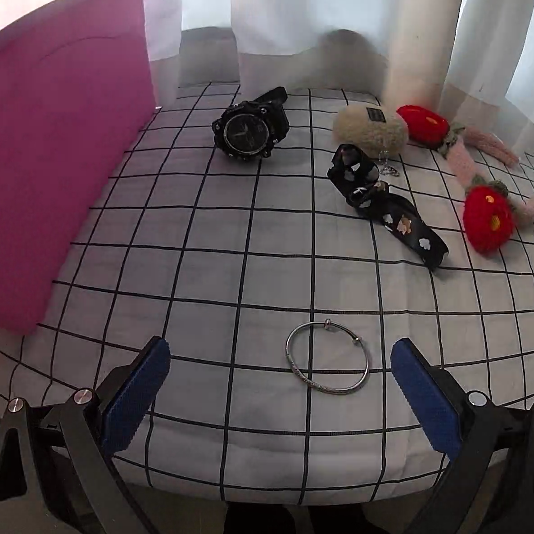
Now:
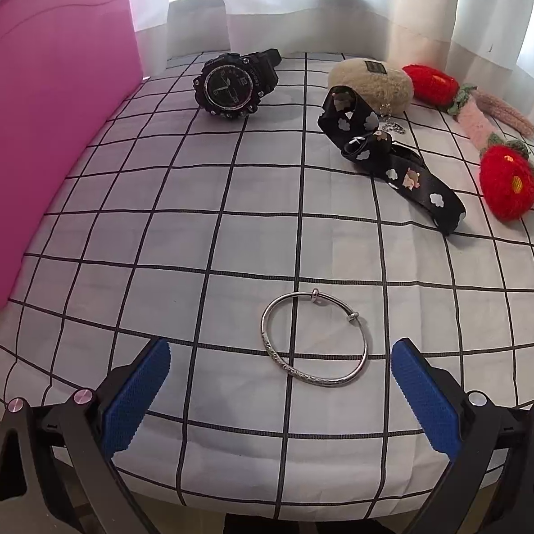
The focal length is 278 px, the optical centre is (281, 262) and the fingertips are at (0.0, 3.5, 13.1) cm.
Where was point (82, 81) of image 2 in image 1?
[103, 115]
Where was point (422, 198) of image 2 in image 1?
[412, 242]
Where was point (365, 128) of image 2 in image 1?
[367, 179]
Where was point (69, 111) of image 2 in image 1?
[91, 144]
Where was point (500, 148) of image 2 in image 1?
[482, 189]
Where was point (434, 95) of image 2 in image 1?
[427, 136]
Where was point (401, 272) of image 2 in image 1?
[395, 303]
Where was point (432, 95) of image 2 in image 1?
[425, 136]
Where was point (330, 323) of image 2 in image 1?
[339, 346]
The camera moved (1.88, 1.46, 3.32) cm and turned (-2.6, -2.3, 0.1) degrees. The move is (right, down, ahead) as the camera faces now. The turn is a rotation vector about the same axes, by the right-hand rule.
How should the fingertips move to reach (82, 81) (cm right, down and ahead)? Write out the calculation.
In image 1: (103, 115)
Lens distortion: too large to triangulate
Depth by eye ≈ 15.2 cm
Right of the camera ≈ -17.2 cm
Down from the camera ≈ -15.6 cm
Offset = (right, down, depth) - fingertips = (-17.2, -15.6, 15.2) - (0.0, 3.5, 13.1) = (-17.2, -19.1, 2.1) cm
Between the fingers? no
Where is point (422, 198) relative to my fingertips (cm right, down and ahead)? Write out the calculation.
In image 1: (412, 242)
Lens distortion: too large to triangulate
Depth by eye ≈ 14.3 cm
Right of the camera ≈ 8.1 cm
Down from the camera ≈ -3.7 cm
Offset = (right, down, depth) - fingertips = (8.1, -3.7, 14.3) - (0.0, 3.5, 13.1) = (8.1, -7.2, 1.2) cm
Between the fingers? no
